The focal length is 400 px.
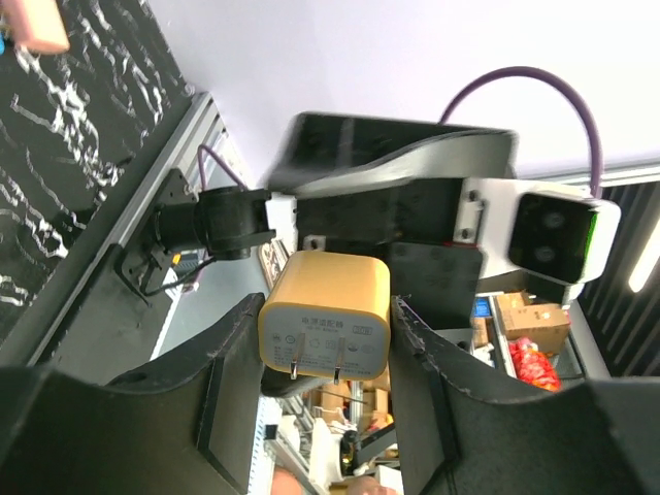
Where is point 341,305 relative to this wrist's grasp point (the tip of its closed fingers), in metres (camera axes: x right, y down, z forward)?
(0.005, -0.002, -0.024)

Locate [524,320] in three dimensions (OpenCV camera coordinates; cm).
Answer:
(186.6, 66.7, 386.9)

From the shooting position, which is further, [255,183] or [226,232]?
[255,183]

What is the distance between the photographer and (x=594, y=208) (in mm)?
184

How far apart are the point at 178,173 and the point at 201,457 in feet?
1.829

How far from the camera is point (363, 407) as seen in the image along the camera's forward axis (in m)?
3.647

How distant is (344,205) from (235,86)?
0.599 meters

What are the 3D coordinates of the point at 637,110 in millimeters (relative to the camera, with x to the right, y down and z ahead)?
(544, -250, 706)

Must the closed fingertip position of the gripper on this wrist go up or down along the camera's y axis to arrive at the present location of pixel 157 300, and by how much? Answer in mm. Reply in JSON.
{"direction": "down", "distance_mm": 43}

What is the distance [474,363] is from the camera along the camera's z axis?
0.084 metres

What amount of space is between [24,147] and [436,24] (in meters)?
0.570

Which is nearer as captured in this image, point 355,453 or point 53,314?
point 53,314

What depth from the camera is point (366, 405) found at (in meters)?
3.648

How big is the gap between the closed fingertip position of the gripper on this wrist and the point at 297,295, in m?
0.023

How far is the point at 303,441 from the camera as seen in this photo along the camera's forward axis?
998 mm

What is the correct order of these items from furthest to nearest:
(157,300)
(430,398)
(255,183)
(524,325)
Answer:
(524,325) → (255,183) → (157,300) → (430,398)

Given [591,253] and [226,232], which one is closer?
[591,253]

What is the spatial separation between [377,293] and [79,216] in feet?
1.266

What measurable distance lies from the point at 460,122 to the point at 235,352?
741mm

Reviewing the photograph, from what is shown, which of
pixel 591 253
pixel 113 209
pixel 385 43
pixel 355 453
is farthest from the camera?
pixel 355 453

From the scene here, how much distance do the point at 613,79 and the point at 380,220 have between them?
696 millimetres

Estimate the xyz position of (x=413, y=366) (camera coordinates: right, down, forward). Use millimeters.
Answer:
(19, 27, 95)

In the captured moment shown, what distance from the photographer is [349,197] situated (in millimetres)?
201

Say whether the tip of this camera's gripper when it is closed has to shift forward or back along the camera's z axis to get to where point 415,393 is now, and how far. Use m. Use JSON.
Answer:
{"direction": "back", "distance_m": 0.056}

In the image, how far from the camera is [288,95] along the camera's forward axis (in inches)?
28.23

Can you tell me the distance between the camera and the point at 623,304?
10.784ft

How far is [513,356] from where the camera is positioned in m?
3.727
